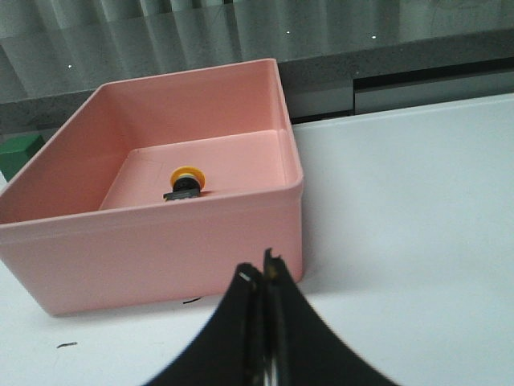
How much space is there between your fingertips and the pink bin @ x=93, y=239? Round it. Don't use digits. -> eight inches
